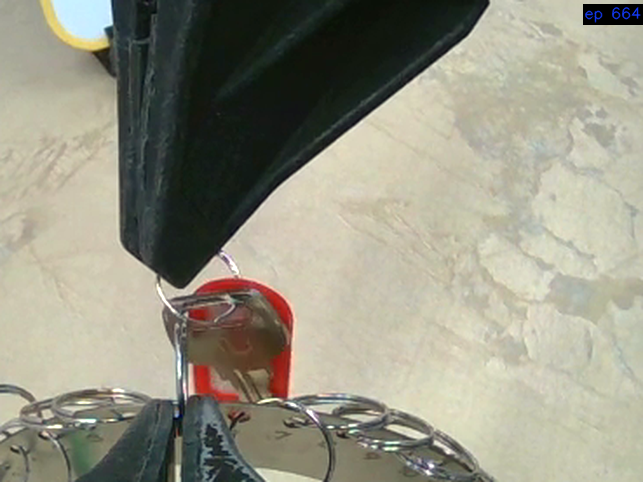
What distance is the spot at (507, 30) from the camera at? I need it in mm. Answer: 523 millimeters
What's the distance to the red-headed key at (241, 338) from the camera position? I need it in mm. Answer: 153 millimeters
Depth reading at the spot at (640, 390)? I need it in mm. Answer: 317 millimeters
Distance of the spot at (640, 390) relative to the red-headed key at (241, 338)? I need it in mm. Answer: 222 millimeters
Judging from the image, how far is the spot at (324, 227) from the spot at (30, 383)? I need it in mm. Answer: 163 millimeters
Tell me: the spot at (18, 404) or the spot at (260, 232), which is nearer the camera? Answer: the spot at (18, 404)
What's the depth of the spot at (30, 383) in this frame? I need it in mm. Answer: 312 millimeters
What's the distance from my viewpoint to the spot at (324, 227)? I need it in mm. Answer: 385 millimeters
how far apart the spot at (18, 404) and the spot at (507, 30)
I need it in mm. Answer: 393 millimeters
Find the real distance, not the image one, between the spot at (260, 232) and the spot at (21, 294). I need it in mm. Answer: 123 millimeters
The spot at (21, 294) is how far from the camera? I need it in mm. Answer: 349 millimeters
